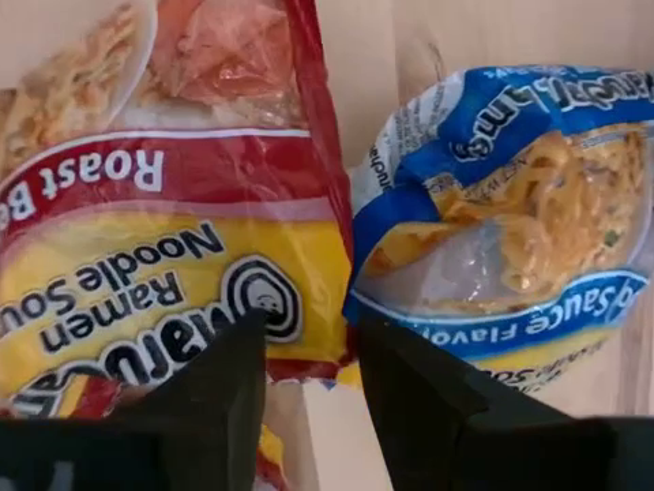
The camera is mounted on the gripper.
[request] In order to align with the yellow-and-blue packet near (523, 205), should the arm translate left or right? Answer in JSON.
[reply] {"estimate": "right"}
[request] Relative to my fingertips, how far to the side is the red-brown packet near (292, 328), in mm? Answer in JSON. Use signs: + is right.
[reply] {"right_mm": -7}
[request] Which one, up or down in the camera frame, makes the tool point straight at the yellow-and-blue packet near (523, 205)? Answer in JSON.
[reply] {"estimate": "up"}
